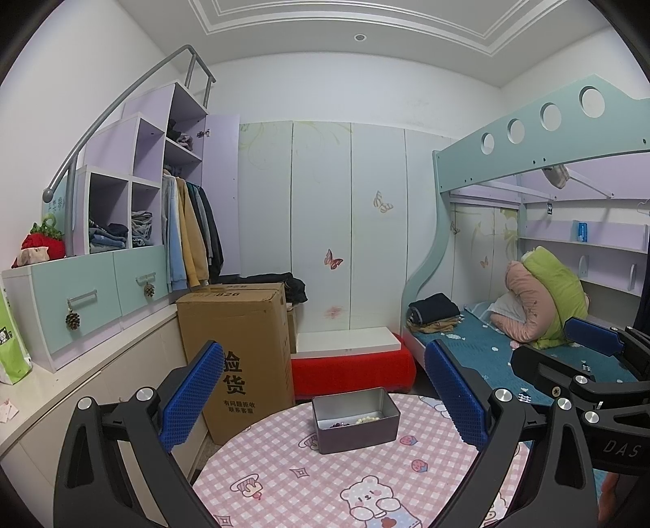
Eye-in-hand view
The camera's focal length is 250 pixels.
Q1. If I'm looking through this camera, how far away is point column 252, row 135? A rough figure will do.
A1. 154 centimeters

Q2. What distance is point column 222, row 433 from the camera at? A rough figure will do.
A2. 105 centimeters

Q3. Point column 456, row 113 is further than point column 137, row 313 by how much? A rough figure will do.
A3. 81 centimeters

